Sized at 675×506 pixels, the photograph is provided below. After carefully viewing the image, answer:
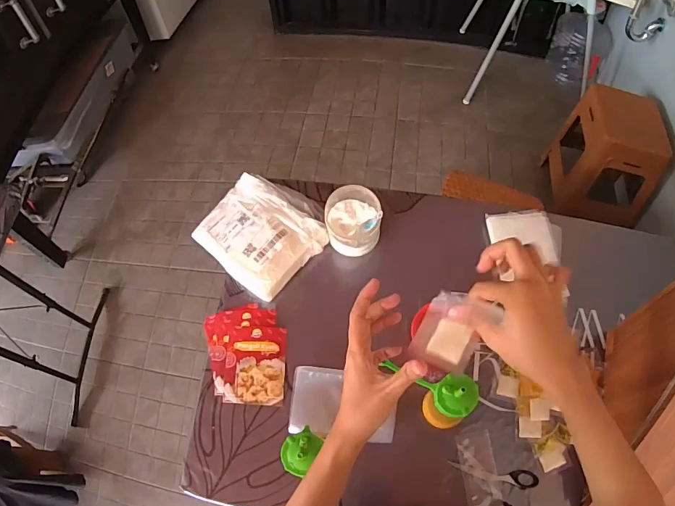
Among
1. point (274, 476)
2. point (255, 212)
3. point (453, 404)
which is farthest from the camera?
point (255, 212)

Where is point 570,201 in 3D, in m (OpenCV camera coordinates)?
(0.842, -0.204, 1.462)

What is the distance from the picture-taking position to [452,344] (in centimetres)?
38.4

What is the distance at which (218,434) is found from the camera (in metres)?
0.651

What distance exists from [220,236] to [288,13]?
6.049ft

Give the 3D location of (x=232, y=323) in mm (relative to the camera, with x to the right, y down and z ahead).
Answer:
(-178, 117, 730)

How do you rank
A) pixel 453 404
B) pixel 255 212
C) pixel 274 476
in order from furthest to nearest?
pixel 255 212 > pixel 274 476 > pixel 453 404

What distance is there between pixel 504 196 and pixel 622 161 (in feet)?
1.718

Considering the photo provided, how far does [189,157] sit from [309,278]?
1.323 m

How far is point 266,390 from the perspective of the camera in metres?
0.678

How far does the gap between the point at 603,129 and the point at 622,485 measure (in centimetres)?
121.1

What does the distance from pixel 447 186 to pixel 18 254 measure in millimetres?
1804

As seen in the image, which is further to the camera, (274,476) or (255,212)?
(255,212)

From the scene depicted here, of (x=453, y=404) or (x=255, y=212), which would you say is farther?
(x=255, y=212)

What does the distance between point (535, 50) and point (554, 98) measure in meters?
0.245

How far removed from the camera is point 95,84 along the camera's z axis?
1.701 metres

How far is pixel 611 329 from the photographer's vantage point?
2.202 feet

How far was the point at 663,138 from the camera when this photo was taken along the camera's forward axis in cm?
114.8

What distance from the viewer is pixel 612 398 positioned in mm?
584

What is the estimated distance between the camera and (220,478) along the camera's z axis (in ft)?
2.019

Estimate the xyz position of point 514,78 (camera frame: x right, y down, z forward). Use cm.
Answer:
(81.4, -84.0, 186.7)

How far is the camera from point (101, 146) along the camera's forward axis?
1.851 metres
